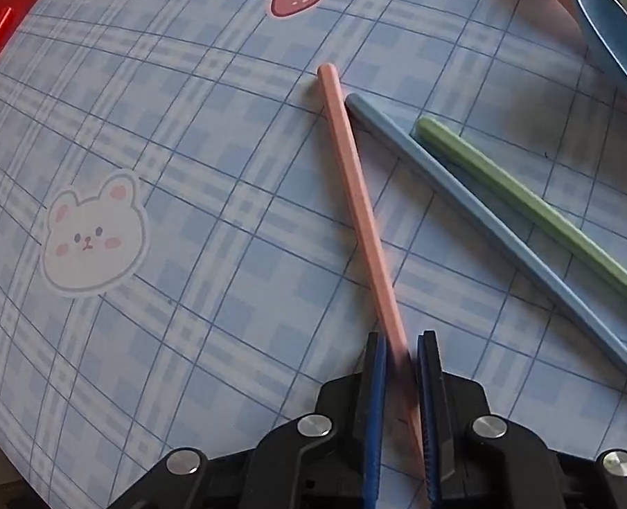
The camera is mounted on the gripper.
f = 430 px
Q: camera distance: point [193, 30] less than point [141, 437]? (yes/no)
A: no
Q: which is deeper point [55, 343] or point [625, 415]
A: point [55, 343]
Q: checking depth order, point [377, 305] or point [221, 156] nearer the camera?
A: point [377, 305]
Q: Point [120, 338] from point [221, 156], distance, in inches?
A: about 3 inches
Q: Compute the depth of point [120, 338] in camera coordinates. (in inches)
A: about 6 inches
Q: Estimate the real-world distance between point [193, 30] and point [55, 343]. (in inches)
A: about 6 inches
